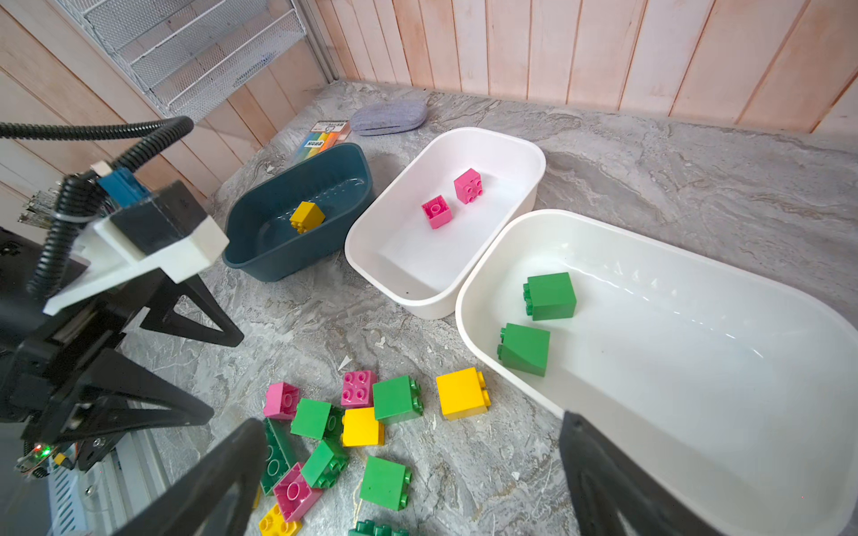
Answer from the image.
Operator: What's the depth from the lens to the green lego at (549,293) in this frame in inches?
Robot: 11.4 inches.
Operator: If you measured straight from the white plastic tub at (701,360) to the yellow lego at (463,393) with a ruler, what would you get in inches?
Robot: 8.0 inches.
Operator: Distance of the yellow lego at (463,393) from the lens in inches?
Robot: 10.7 inches.
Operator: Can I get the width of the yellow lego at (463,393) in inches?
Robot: 1.6 inches.
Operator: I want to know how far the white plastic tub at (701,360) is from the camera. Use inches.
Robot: 9.9 inches.
